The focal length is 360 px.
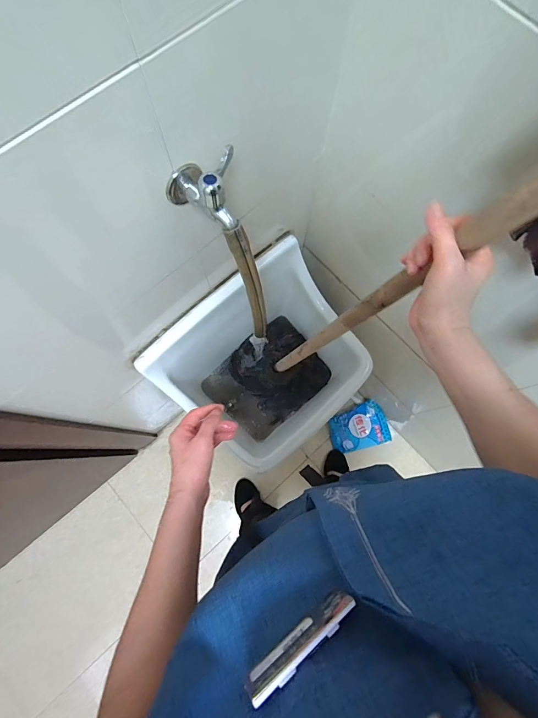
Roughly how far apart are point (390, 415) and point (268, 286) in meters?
0.692

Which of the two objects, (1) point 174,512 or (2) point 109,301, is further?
(2) point 109,301

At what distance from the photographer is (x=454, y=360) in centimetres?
33.3

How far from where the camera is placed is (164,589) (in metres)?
0.341

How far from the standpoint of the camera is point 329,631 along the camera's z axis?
0.637ft

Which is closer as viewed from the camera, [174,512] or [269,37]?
[174,512]

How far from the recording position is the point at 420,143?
1.650 feet

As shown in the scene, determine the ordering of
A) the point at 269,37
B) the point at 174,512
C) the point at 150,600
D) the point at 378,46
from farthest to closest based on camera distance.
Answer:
the point at 269,37 → the point at 378,46 → the point at 174,512 → the point at 150,600

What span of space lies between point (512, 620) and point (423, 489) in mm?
84

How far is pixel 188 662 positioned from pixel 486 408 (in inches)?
11.88

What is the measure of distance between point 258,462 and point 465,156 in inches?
25.04

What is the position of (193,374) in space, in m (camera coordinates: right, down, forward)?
(-0.202, 0.041, 0.967)

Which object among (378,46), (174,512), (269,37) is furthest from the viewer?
(269,37)

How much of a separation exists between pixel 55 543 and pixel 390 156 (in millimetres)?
1452

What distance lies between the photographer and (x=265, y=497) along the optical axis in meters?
1.228

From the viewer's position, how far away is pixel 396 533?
0.229m

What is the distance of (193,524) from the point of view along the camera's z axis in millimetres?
391

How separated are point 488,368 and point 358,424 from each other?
1021mm

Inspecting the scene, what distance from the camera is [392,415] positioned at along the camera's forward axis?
1310mm

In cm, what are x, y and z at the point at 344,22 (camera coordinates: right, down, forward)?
(9.5, -42.0, 45.0)

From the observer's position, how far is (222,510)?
1.256m

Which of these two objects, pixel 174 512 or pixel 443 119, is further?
pixel 443 119

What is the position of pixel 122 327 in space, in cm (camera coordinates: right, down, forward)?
(-34.6, -7.4, 85.3)
